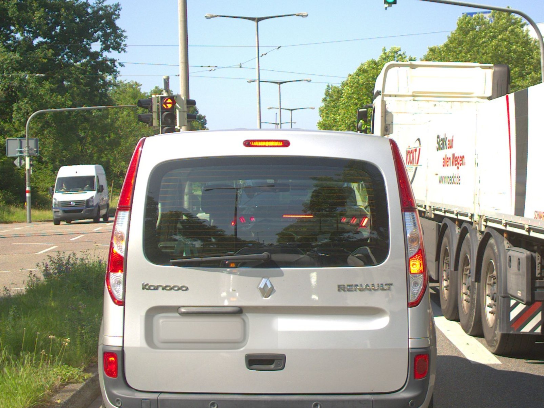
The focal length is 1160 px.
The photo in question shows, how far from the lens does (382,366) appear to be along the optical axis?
5.72 meters

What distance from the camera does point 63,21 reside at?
78.6 meters

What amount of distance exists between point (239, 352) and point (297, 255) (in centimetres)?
60

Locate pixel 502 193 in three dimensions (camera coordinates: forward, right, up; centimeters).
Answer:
(984, 195, 9)

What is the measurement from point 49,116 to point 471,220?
193 feet

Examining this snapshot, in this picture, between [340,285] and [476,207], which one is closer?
[340,285]

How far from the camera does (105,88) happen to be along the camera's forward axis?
76.6m

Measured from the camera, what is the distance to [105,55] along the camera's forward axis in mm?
75563

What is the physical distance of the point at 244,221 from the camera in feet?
25.4

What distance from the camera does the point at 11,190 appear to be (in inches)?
2512

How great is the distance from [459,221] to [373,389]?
709 centimetres

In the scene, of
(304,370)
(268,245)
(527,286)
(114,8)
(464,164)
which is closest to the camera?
(304,370)

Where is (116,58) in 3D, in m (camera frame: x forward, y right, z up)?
(75.60, -10.09, 9.36)

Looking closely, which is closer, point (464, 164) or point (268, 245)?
point (268, 245)

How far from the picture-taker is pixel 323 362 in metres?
5.69

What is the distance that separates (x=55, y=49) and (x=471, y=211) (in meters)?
62.8

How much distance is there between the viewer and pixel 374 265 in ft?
18.8

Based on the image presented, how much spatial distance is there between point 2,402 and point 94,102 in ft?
214

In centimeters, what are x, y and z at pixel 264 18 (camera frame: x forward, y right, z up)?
(6019, -41, 951)

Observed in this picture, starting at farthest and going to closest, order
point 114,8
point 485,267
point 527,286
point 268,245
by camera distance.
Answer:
point 114,8 → point 485,267 → point 527,286 → point 268,245

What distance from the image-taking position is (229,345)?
5.73m

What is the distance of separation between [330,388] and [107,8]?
233ft

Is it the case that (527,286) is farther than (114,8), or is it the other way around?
(114,8)
